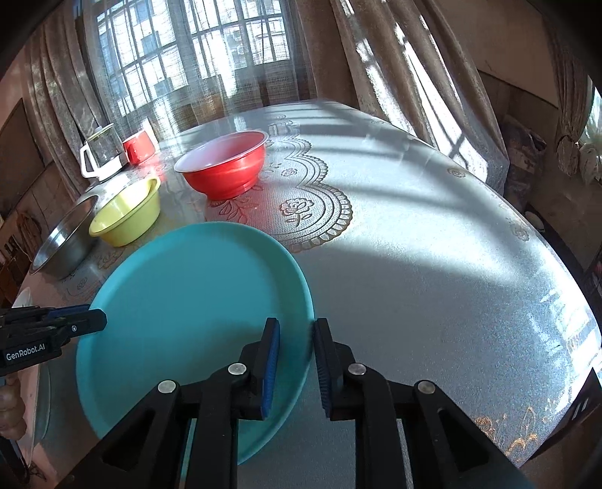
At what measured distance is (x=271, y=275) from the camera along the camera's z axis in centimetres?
16.1

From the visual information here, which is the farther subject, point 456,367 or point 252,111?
point 252,111

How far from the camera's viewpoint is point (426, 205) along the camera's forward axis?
19.8 centimetres

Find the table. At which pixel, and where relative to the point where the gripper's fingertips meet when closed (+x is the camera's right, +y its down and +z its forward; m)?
[432, 263], offset (0.101, -0.036, 0.023)

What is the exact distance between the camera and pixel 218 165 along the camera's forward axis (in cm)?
20.2

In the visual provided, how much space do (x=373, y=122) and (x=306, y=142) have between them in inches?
7.22

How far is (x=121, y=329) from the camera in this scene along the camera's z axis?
147 mm

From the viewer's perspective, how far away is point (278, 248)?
0.168 meters

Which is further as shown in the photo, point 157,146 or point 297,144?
point 157,146

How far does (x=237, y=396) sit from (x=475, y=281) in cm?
17.1

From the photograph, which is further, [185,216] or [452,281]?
[185,216]

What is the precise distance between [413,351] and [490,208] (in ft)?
0.653

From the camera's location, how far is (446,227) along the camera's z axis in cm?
17.5

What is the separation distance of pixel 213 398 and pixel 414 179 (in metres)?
0.276

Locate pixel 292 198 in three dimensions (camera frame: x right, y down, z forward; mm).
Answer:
(-3, -66, 231)

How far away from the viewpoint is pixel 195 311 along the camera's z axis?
0.502 feet

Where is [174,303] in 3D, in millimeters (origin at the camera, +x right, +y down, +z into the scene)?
(-94, 31, 160)

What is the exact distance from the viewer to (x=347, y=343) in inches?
4.93
